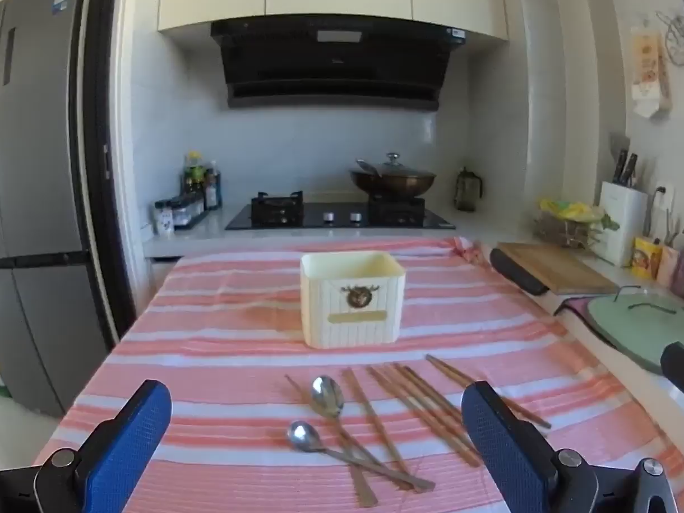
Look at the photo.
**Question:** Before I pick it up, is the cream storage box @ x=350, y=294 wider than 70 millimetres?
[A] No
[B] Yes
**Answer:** [B] Yes

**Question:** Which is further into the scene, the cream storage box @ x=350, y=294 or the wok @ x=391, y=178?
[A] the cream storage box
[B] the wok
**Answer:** [B] the wok

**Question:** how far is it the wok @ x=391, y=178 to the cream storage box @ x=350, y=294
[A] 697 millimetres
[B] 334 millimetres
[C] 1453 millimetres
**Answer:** [A] 697 millimetres

